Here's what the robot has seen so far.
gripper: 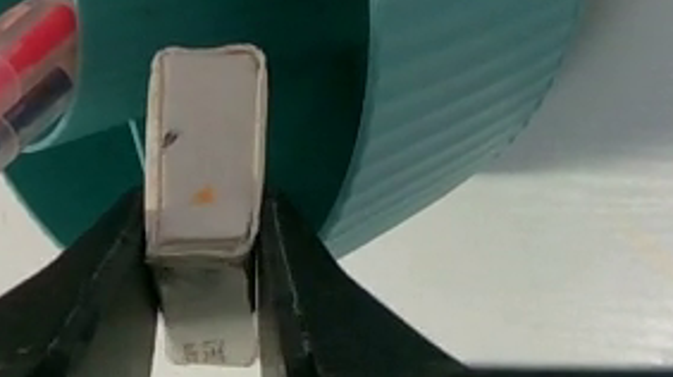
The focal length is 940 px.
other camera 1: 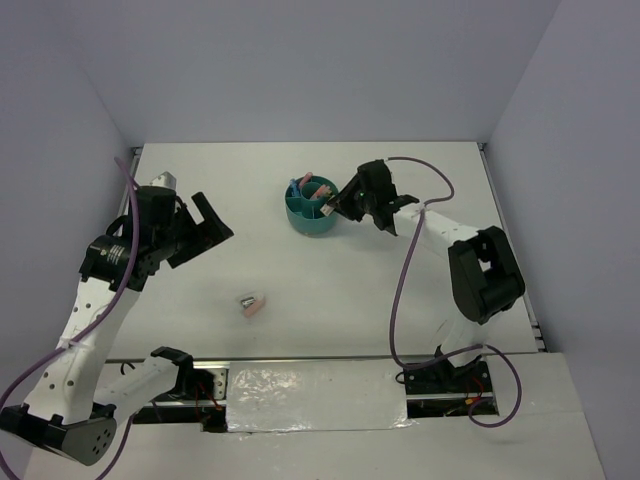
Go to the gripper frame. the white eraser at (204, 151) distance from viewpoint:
13.4 centimeters
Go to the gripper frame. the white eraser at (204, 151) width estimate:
1.6 centimeters
